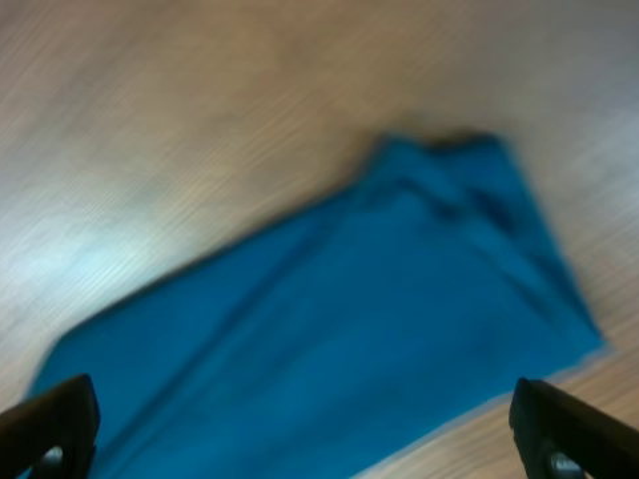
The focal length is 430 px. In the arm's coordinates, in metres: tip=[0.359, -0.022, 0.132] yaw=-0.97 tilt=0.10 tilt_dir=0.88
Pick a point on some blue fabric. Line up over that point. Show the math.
Blue fabric: pixel (280, 365)
Spot straight below the gripper: (321, 216)
Gap right in the picture ≈ -0.024 m
Gap up in the picture ≈ -0.092 m
Picture right, in the arm's axes = (cos(yaw), sin(yaw)) = (cos(-0.97), sin(-0.97)) = (0.565, -0.825)
Picture up, in the arm's axes = (-sin(yaw), cos(yaw)) = (0.825, 0.565)
Move = gap right × picture right + gap up × picture up = -0.024 × (0.565, -0.825) + (-0.092) × (0.825, 0.565) = (-0.089, -0.032) m
Goal = tip + move = (0.359, -0.022) + (-0.089, -0.032) = (0.270, -0.054) m
Distance to move = √((-0.089)² + (-0.032)²) = 0.095 m
Lined up before moving (within 0.02 m)? 0.095 ≥ 0.02, so no
